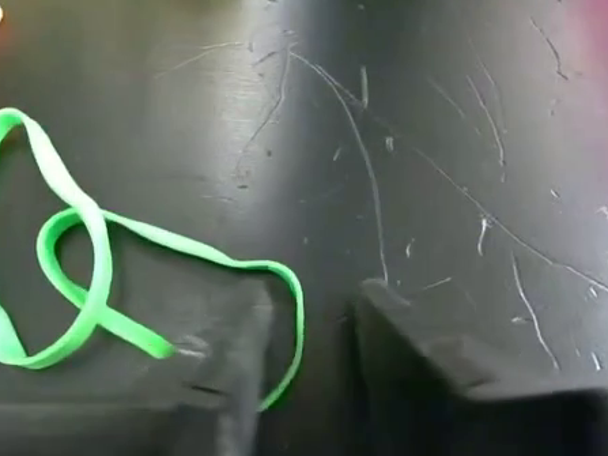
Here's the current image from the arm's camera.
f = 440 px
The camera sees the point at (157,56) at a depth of 11.5 centimetres.
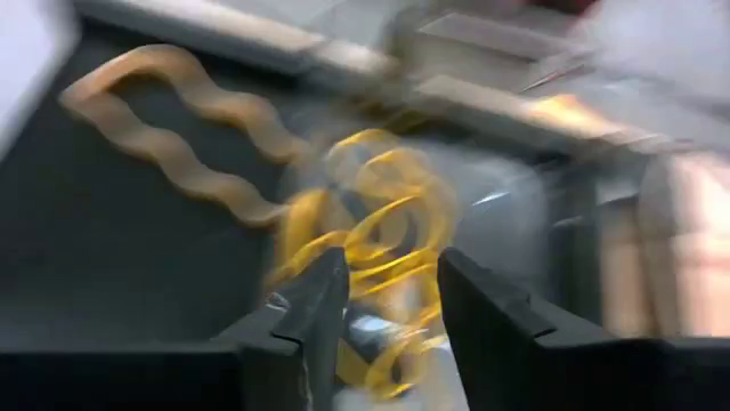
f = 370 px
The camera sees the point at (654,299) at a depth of 23.6 centimetres.
